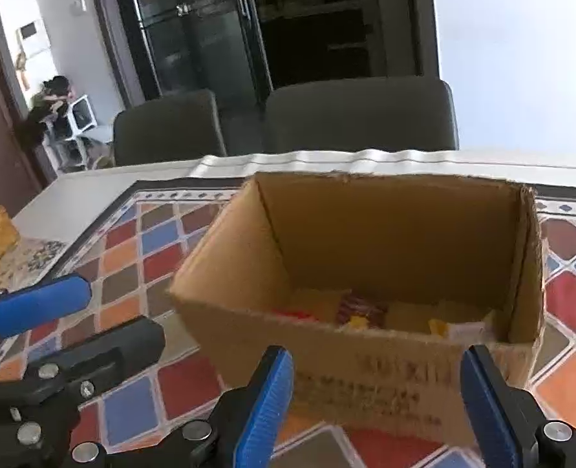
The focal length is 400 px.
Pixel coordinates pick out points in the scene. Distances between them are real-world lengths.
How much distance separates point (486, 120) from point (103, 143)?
1.823 meters

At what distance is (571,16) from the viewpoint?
2.895 ft

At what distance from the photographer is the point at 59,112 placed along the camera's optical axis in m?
1.877

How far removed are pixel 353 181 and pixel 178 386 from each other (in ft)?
0.872

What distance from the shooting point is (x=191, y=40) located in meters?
1.689

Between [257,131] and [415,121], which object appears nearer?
[415,121]

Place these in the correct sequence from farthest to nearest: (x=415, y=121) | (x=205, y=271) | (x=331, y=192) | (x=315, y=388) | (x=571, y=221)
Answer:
(x=415, y=121) > (x=571, y=221) > (x=331, y=192) > (x=205, y=271) > (x=315, y=388)

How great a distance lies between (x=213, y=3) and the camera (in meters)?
1.529

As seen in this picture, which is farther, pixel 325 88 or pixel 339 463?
pixel 325 88

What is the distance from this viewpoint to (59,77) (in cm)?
190.0

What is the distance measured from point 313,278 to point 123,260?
1.163 ft

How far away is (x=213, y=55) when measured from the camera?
1.695 meters

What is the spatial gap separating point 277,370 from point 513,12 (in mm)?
1331

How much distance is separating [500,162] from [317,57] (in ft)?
10.098

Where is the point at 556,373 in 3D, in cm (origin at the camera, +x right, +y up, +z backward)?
(22.3, -12.1, -26.8)

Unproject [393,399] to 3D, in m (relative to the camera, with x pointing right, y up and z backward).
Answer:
(0.062, -0.103, -0.227)

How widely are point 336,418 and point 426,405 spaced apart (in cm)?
9.5

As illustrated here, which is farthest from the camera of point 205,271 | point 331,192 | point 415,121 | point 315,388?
point 415,121

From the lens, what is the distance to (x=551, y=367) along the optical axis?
275 millimetres

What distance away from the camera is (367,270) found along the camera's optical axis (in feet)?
1.202

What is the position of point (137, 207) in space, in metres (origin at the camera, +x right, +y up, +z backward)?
(-0.299, 0.053, -0.746)

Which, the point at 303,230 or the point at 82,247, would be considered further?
the point at 82,247

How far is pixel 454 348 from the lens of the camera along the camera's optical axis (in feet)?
0.553
